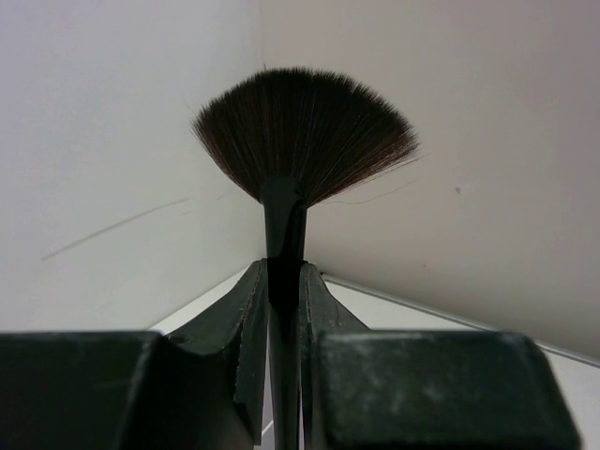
If I'm looking through this camera, how far away is the spot at (172, 157)? Reply in plain English.
The spot at (172, 157) sits 44.5 cm from the camera.
If I'm looking through this camera, how far away is the spot at (250, 299)? Reply in plain English.
The spot at (250, 299) sits 10.2 cm from the camera.
If I'm looking through this camera, how far away is the spot at (284, 339)? Reply in plain English.
The spot at (284, 339) sits 12.6 cm from the camera.
If I'm looking through this camera, how far away is the spot at (418, 123)? Reply in plain English.
The spot at (418, 123) sits 44.9 cm from the camera.
